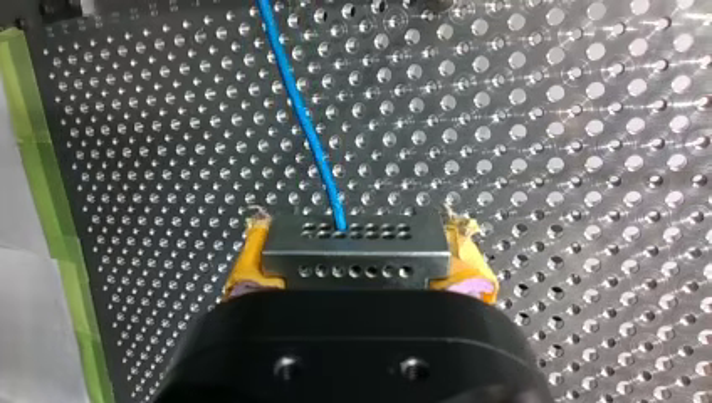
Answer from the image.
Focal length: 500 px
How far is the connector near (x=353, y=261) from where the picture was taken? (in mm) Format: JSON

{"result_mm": 108}

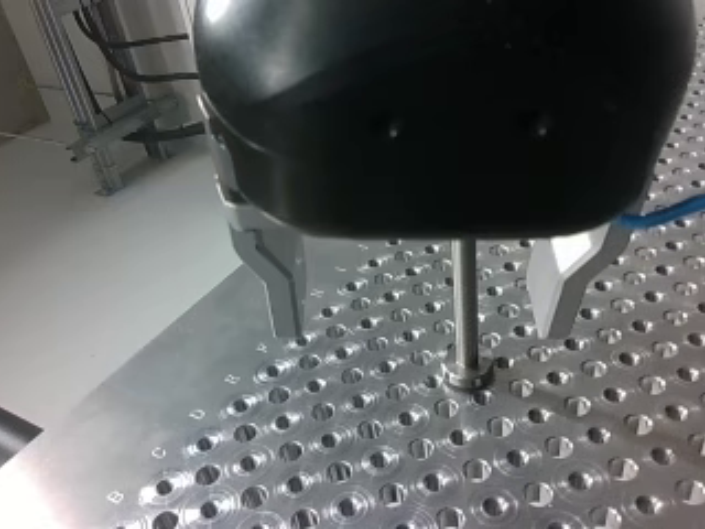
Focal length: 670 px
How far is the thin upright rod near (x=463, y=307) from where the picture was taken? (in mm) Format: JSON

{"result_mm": 228}

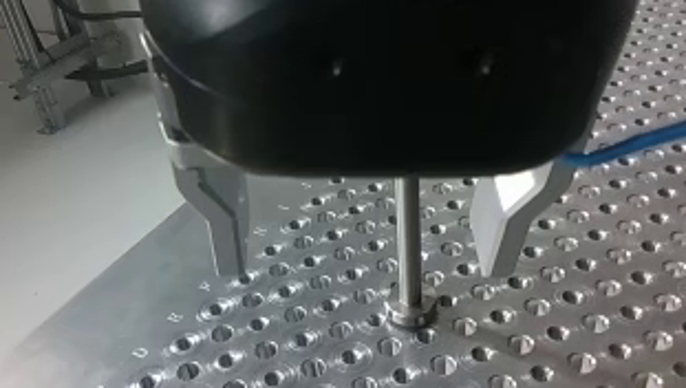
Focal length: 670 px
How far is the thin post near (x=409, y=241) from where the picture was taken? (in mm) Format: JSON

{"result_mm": 229}

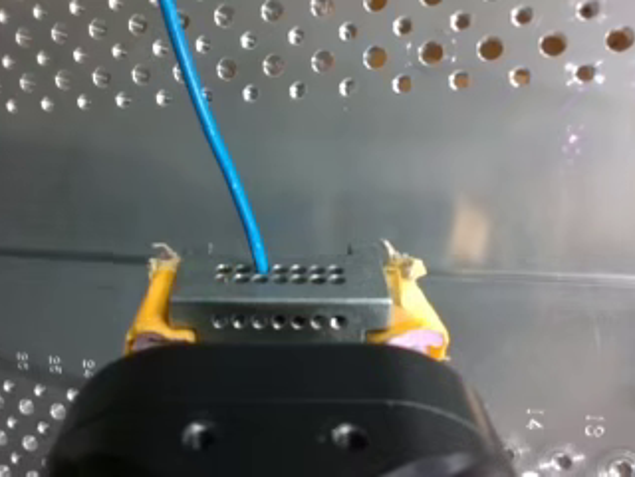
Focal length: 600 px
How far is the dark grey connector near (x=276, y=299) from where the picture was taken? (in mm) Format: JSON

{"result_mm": 111}

